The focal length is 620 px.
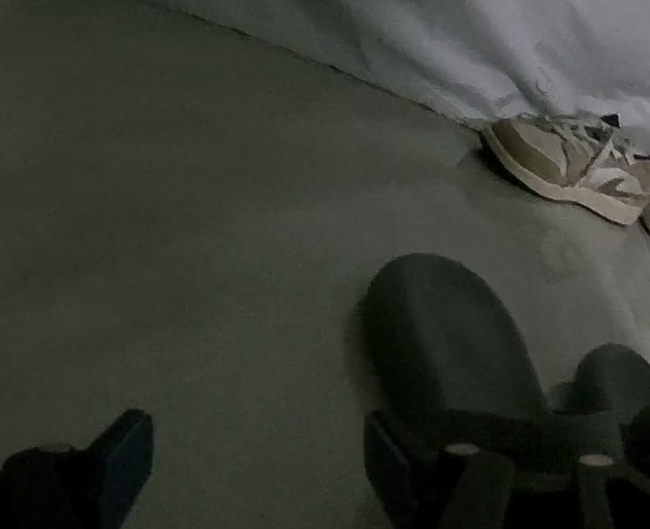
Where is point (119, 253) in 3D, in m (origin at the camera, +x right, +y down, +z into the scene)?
(-0.104, -0.006, 0.299)

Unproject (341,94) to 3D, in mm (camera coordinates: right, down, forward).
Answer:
(18, -161, 570)

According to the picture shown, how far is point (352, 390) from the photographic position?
1.006 ft

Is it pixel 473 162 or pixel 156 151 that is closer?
pixel 156 151

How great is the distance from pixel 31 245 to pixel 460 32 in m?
0.49

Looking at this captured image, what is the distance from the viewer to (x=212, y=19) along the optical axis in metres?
0.56

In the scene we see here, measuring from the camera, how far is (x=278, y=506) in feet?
0.79

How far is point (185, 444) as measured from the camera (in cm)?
24.1

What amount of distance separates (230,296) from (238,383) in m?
0.05

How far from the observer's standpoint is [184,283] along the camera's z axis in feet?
1.00

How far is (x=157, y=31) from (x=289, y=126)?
15.6 centimetres

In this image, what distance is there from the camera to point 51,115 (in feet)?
1.15

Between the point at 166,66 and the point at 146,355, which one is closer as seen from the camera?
the point at 146,355

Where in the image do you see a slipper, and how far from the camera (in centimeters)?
[450, 342], 30.2 centimeters

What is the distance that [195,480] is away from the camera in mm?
231

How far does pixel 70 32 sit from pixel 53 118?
133 mm

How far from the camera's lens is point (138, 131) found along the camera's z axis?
0.38m

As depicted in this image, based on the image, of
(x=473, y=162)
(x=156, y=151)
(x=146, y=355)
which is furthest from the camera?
(x=473, y=162)
